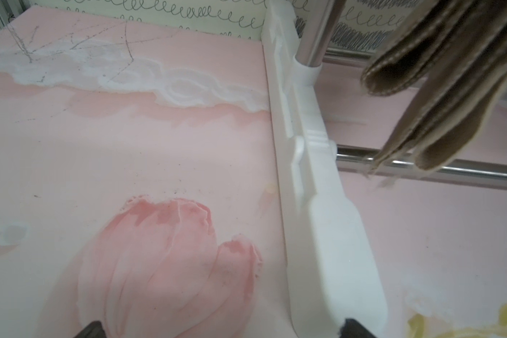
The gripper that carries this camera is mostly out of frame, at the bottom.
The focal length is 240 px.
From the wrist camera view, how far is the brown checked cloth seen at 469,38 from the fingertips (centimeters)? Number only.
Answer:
14.7
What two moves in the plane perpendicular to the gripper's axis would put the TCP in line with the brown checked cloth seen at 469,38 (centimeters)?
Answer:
9.9 to the right and 9.7 up
